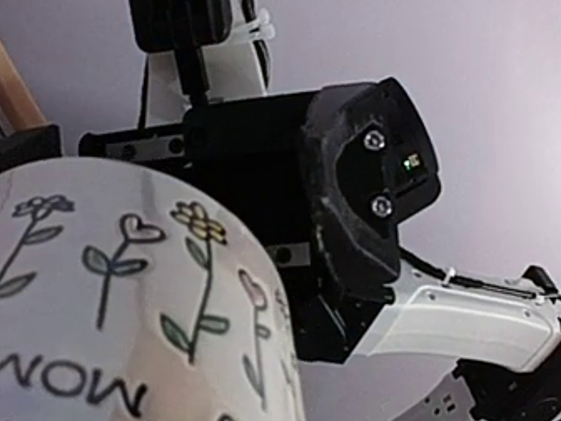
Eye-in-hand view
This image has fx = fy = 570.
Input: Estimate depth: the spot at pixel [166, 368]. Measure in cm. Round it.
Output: 7
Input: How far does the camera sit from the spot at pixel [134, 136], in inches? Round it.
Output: 9
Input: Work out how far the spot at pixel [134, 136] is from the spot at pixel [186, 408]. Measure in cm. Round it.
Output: 17
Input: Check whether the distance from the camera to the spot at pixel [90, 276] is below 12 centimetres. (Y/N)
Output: Y
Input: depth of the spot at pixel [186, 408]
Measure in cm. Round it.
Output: 7
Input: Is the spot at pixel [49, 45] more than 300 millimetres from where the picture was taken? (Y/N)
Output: Y
